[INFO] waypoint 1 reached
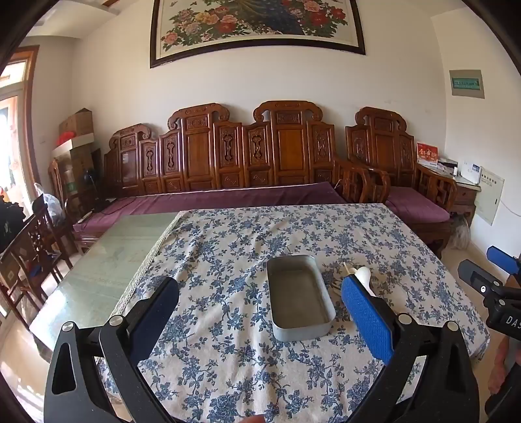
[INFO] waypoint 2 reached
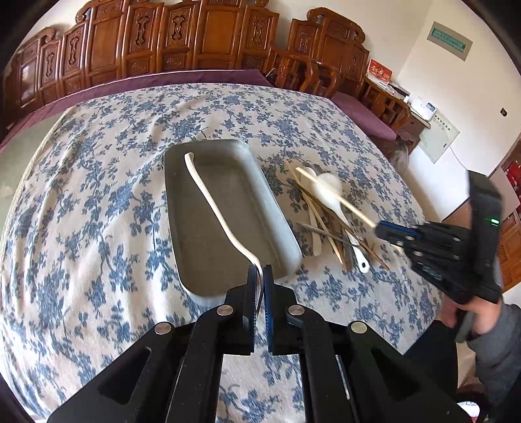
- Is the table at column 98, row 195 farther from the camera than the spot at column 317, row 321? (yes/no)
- yes
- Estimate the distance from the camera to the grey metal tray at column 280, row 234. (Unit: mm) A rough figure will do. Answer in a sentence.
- The depth of the grey metal tray at column 280, row 234 is 237 millimeters.
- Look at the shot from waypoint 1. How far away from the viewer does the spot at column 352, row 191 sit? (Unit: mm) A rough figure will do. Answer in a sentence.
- The depth at the spot at column 352, row 191 is 1098 millimeters.
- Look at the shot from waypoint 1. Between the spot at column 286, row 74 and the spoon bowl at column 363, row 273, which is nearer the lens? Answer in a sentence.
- Measured from the camera, the closer of the spoon bowl at column 363, row 273 and the spot at column 286, row 74 is the spoon bowl at column 363, row 273.
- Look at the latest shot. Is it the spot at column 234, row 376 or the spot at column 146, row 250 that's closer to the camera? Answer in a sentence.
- Checking the spot at column 234, row 376 against the spot at column 146, row 250, the one with less depth is the spot at column 234, row 376.
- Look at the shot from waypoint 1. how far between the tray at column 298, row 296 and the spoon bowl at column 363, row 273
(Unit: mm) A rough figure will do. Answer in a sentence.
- The distance separating the tray at column 298, row 296 and the spoon bowl at column 363, row 273 is roughly 169 millimeters.
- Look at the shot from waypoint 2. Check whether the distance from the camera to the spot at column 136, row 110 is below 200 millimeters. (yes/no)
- no
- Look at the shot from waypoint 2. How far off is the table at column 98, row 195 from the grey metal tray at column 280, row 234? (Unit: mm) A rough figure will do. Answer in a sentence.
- The direct distance between the grey metal tray at column 280, row 234 and the table at column 98, row 195 works out to 281 millimeters.
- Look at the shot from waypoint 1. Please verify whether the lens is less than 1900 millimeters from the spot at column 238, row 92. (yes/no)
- yes
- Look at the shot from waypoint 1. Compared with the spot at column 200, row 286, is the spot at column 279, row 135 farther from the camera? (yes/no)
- yes
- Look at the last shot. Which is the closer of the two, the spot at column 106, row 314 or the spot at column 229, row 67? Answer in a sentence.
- Of the spot at column 106, row 314 and the spot at column 229, row 67, the one in front from the camera's view is the spot at column 106, row 314.
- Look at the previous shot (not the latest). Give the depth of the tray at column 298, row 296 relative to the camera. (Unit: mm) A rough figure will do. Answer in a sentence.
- Seen from the camera, the tray at column 298, row 296 lies at a depth of 445 millimeters.
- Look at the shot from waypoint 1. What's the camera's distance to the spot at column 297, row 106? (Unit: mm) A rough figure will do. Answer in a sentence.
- The spot at column 297, row 106 appears at a camera distance of 1309 millimeters.
